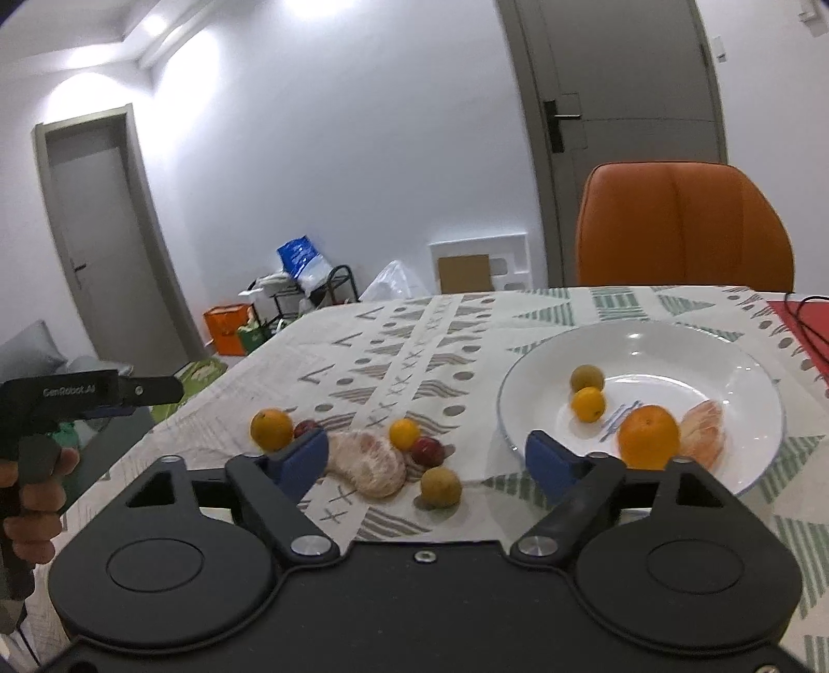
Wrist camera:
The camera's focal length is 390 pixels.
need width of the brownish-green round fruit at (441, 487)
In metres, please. Close to 0.025 m.
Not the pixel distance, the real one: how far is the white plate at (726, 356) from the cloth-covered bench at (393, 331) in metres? Estimated: 0.377 m.
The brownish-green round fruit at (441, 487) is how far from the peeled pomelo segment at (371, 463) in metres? It comes to 0.060 m.
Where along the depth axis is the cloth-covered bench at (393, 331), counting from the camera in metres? 0.491 m from the camera.
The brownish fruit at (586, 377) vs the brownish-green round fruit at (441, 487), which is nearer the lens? It looks like the brownish-green round fruit is nearer.
